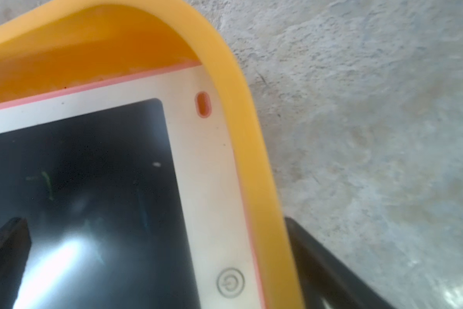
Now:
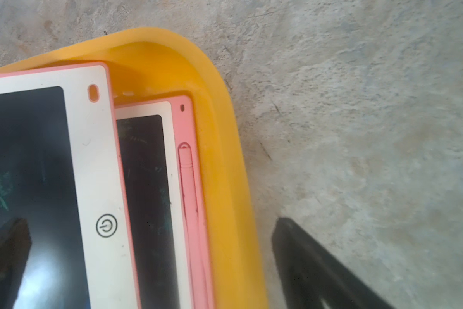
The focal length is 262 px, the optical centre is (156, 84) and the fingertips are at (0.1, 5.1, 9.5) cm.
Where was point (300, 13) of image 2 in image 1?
out of view
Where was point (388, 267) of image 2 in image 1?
[403, 250]
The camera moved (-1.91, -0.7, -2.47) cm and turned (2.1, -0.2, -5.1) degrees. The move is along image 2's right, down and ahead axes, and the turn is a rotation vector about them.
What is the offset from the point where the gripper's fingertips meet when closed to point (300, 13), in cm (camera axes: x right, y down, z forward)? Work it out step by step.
Match in image 1: out of view, so can't triangulate
Depth by eye ≈ 17.5 cm
Right of the camera ≈ 9.7 cm
Down from the camera ≈ -4.4 cm
Offset = (right, down, depth) − fingertips = (9.7, -4.4, 17.5) − (0.1, 5.1, 9.5) = (9.6, -9.5, 8.0) cm
Between the fingers? no
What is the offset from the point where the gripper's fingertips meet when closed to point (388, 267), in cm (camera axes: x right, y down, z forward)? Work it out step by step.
Match in image 1: (403, 250)
Lens distortion: small, but non-square pixels can throw off triangulation
Depth by eye ≈ 14.3 cm
Right of the camera ≈ 12.8 cm
Down from the camera ≈ 9.4 cm
Offset = (right, down, depth) − fingertips = (12.8, 9.4, 14.3) − (0.1, 5.1, 9.5) = (12.7, 4.3, 4.8) cm
Between the fingers? no
